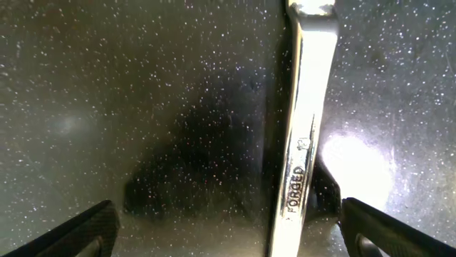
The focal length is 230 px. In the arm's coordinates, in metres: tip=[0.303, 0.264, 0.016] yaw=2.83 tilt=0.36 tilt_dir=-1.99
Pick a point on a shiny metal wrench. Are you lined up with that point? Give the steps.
Shiny metal wrench: at (311, 13)
Going straight down, the gripper lands at: (223, 207)
Offset right in the picture ~ 0.032 m
Offset up in the picture ~ 0.080 m
Picture right, in the arm's axes = (cos(yaw), sin(yaw)) = (cos(2.83), sin(2.83)) = (-0.952, 0.307)
Picture up, in the arm's axes = (-sin(yaw), cos(yaw)) = (-0.307, -0.952)
Move = offset right * picture right + offset up * picture up = 0.032 * (-0.952, 0.307) + 0.080 * (-0.307, -0.952) = (-0.055, -0.066) m
Target = tip + move = (0.303, 0.264) + (-0.055, -0.066) = (0.248, 0.198) m
Distance to move = sqrt((-0.055)**2 + (-0.066)**2) = 0.086 m
Lined up (within 0.02 m)? 0.086 >= 0.02, so no
